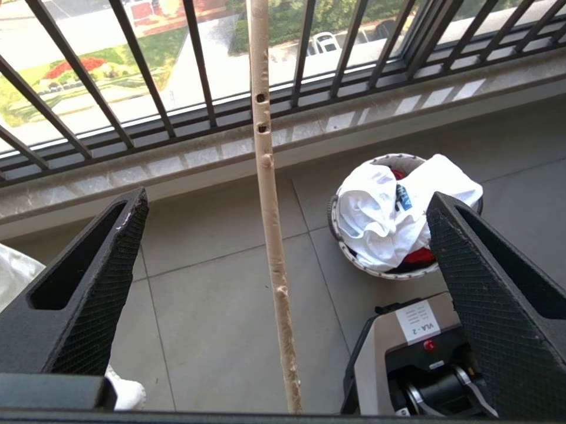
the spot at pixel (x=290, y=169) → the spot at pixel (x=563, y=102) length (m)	1.13
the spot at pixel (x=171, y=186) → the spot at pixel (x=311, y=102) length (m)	0.52
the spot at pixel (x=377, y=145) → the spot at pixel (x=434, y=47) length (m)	0.36
